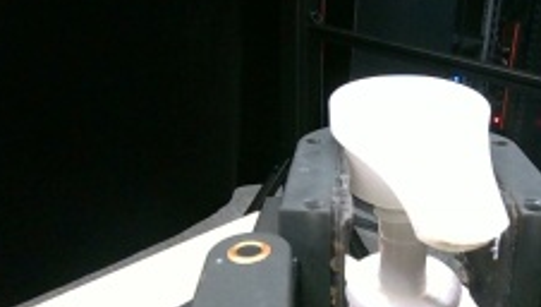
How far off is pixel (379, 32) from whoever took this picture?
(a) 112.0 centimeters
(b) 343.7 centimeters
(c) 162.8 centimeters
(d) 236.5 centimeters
(c) 162.8 centimeters
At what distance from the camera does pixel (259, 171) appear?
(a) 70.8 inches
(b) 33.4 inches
(a) 70.8 inches
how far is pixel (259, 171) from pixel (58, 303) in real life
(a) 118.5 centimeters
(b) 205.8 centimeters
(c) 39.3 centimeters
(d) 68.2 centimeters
(a) 118.5 centimeters
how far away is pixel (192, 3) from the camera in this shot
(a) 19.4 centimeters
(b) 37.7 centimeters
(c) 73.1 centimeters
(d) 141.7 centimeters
(d) 141.7 centimeters
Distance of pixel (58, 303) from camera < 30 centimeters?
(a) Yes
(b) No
(b) No
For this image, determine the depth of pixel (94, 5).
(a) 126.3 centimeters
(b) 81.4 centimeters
(a) 126.3 centimeters
